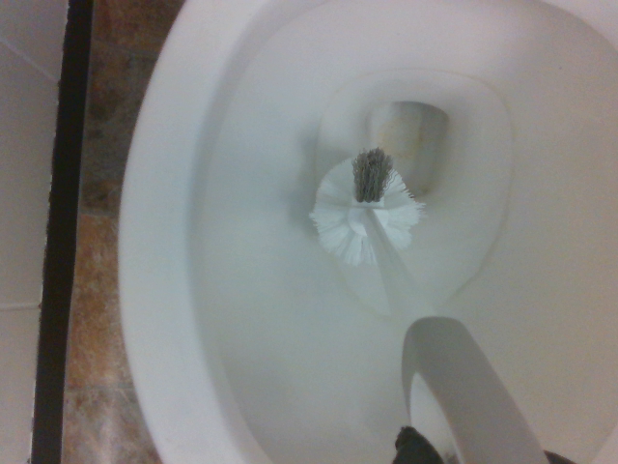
Q: Compute the depth of the drain at (413, 140) in camera coordinates.
(1) 8.8 in
(2) 14.4 in
(3) 23.6 in
(4) 5.4 in
A: (3) 23.6 in
Q: Which is at less depth: the surface at (227, 29) or the surface at (291, 80)?
(1) the surface at (227, 29)
(2) the surface at (291, 80)
A: (1) the surface at (227, 29)
Q: Identify whichever of the surface at (84, 218) and the surface at (320, 303) lies farther from the camera.
(1) the surface at (84, 218)
(2) the surface at (320, 303)
A: (1) the surface at (84, 218)
Q: Estimate the distance between the camera and the surface at (194, 155).
(1) 7.2 in
(2) 3.9 in
(3) 13.1 in
A: (3) 13.1 in
Q: Am I right that the surface at (573, 188) is closer to the camera than the surface at (90, 176), or not?
(1) No
(2) Yes
A: (2) Yes
Q: Determine the distance from the surface at (320, 303) to the drain at (413, 140).
(1) 8.9 in
(2) 4.9 in
(3) 2.7 in
(4) 1.5 in
A: (1) 8.9 in
